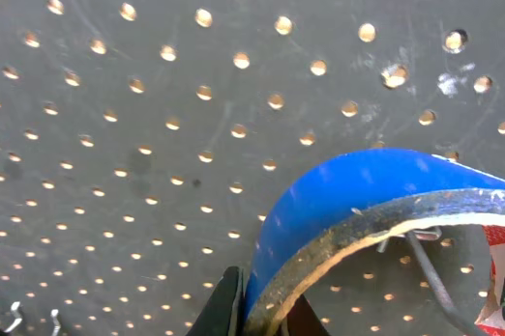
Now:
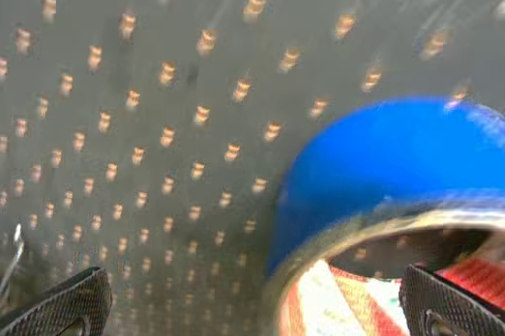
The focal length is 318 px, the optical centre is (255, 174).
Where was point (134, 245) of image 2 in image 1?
[158, 314]
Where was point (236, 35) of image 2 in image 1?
[227, 152]
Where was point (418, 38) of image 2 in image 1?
[361, 144]
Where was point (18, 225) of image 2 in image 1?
[54, 310]
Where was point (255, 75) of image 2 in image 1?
[245, 178]
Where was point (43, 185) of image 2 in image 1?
[79, 271]
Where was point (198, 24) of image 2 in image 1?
[198, 147]
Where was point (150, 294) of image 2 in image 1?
out of view
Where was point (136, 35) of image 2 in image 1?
[152, 158]
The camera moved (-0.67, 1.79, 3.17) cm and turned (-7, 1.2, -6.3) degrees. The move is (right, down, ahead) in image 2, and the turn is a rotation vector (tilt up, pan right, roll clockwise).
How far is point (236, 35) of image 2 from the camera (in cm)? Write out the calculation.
In image 1: (227, 152)
Lens distortion: small
Corrected for the turn = (227, 152) rotated by (7, -1.2, 6.3) degrees = (225, 109)
Disparity in y = 109 − 35 = 74 px
Pixels from centre = 109 − 174 = -65 px
Depth = (focal length × move down − pixels from centre × move ahead) ÷ disparity = (318 × 1.79 − (-65) × 3.17) ÷ 74 = (569.22 − (-206.05)) ÷ 74 = 775.27 ÷ 74 = 10.5 cm
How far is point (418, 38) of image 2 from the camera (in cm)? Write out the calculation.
In image 1: (361, 144)
Lens distortion: small
Corrected for the turn = (361, 144) rotated by (7, -1.2, 6.3) degrees = (360, 116)
Disparity in y = 116 − 38 = 78 px
Pixels from centre = 116 − 174 = -58 px
Depth = (focal length × move down − pixels from centre × move ahead) ÷ disparity = (318 × 1.79 − (-58) × 3.17) ÷ 78 = (569.22 − (-183.86)) ÷ 78 = 753.08 ÷ 78 = 9.7 cm
